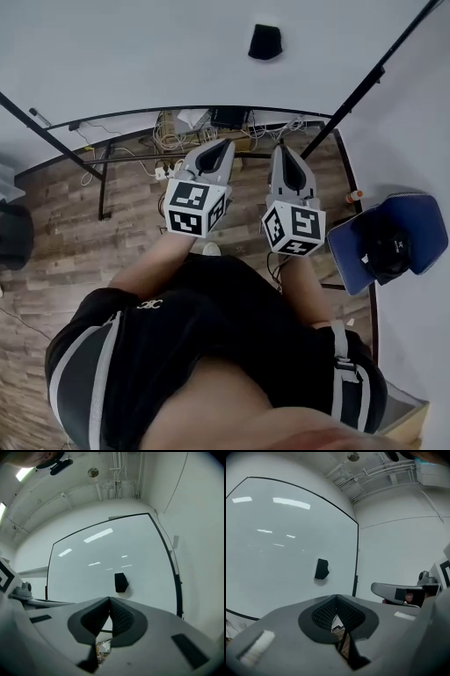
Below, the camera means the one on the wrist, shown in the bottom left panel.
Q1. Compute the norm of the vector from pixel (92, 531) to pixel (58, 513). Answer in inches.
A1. 74.8 in.

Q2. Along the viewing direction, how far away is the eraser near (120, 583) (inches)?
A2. 13.9 in.

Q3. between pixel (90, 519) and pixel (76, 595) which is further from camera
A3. Pixel (90, 519).

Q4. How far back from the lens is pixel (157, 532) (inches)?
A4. 16.4 in.

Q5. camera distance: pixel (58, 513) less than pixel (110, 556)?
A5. No.

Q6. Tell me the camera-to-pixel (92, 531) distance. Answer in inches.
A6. 21.7 in.

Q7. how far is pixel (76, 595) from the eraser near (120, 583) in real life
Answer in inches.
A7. 13.8 in.

